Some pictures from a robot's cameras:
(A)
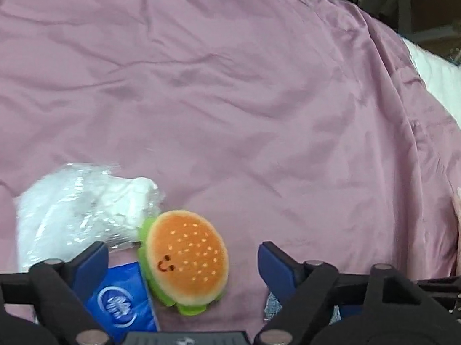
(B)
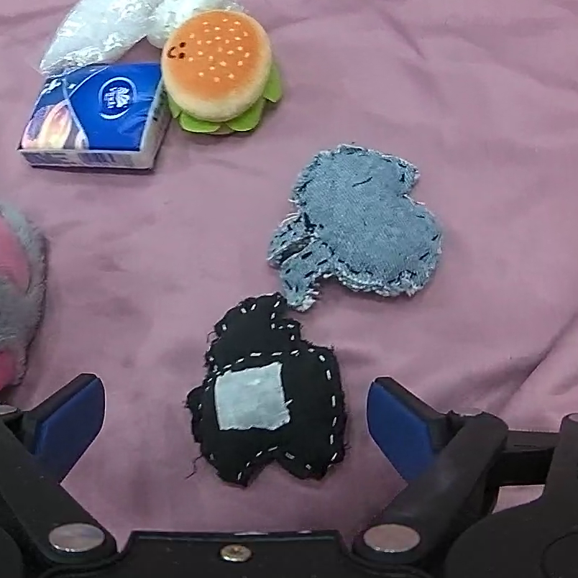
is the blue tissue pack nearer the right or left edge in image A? Left.
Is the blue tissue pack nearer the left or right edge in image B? Left.
